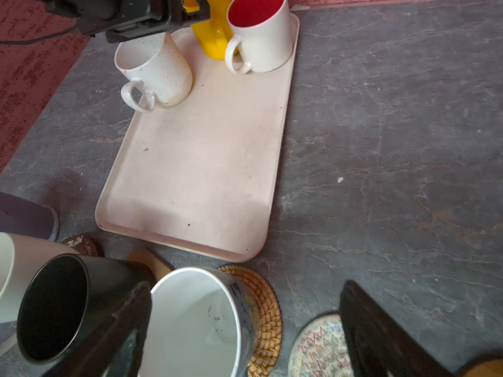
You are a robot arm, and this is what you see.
Input: Tell me the sideways distance I'd have to cover to line up with the black cup @ [79, 287]. Report lengths in m. A rough figure will do.
Output: 0.18 to the left
Input: Given the gripper's current pointing direction, how far ahead of the fingertips is the tray @ [187, 195]? Report lengths in m. A rough figure will do. Leave out the unit.
Output: 0.21
Input: Give the horizontal offset in the image from the fingertips to the tray @ [187, 195]. Report lengths in m. A rough figure will do.
Output: 0.07 to the left
Input: Tell me the along-axis distance from the gripper's tips to the black cup @ [79, 287]. Report lengths in m. A rough figure will do. Leave out the unit.
Output: 0.11
